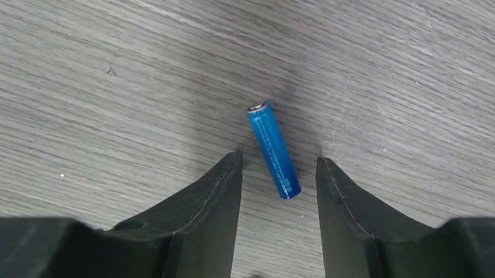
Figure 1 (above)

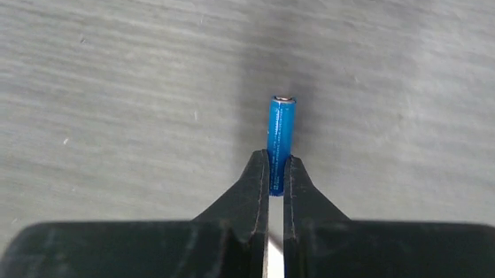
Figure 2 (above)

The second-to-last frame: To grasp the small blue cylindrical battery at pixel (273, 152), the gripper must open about 1.1 centimetres.
